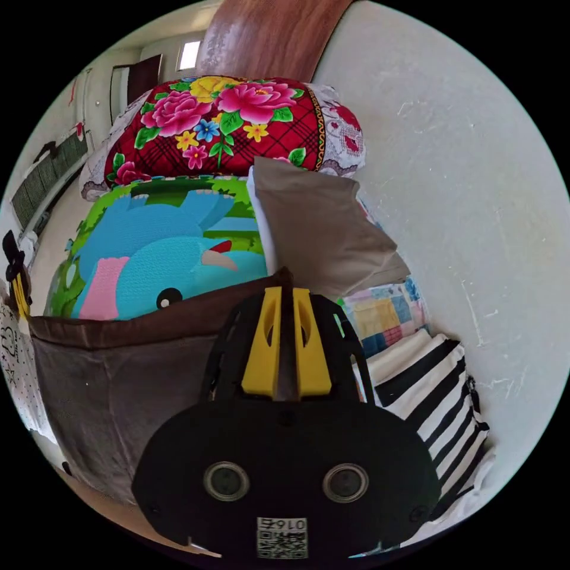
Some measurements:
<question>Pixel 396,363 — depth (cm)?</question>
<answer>19.9</answer>
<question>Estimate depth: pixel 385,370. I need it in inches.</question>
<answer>7.6</answer>
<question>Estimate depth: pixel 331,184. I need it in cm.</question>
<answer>41.0</answer>
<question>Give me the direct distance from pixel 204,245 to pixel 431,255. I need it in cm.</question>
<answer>52.9</answer>
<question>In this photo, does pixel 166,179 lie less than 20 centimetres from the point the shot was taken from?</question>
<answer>No.</answer>
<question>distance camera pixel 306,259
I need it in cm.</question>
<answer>26.3</answer>
